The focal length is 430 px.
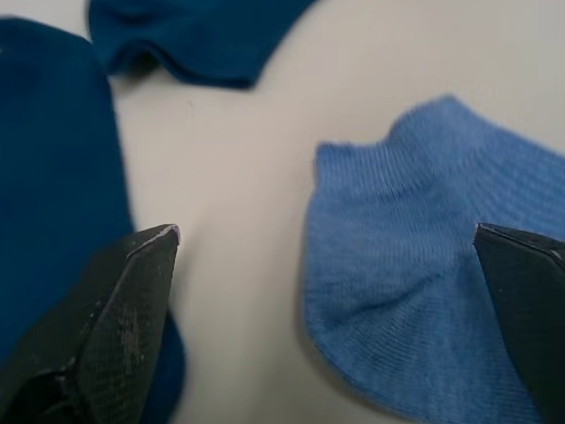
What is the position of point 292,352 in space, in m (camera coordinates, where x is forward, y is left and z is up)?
(0.107, -0.002, -0.035)

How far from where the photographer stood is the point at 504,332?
85 mm

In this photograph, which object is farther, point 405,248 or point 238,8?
point 238,8

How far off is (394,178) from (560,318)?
64mm

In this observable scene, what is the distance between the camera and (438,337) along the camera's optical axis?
0.099 metres

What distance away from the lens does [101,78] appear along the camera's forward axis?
181 millimetres

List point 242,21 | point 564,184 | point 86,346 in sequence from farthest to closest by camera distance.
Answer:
point 242,21, point 564,184, point 86,346

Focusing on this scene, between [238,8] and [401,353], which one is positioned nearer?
[401,353]

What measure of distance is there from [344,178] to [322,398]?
0.065m

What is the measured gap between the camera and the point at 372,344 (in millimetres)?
102

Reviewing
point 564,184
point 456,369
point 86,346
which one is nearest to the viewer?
point 86,346

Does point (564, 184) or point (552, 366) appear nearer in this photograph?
point (552, 366)

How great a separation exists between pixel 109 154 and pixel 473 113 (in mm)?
129

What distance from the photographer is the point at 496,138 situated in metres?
0.132

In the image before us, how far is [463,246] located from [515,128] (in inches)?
2.47

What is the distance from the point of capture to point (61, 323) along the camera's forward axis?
61 millimetres

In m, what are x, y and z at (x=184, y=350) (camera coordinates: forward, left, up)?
(0.112, 0.025, -0.036)

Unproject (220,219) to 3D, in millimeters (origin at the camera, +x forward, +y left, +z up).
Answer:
(137, 20, -2)

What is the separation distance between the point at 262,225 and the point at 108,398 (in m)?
0.076

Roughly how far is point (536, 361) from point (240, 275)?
0.243ft

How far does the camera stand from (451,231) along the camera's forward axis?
0.362ft

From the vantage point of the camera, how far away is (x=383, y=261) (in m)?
0.111

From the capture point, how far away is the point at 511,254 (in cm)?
8.4
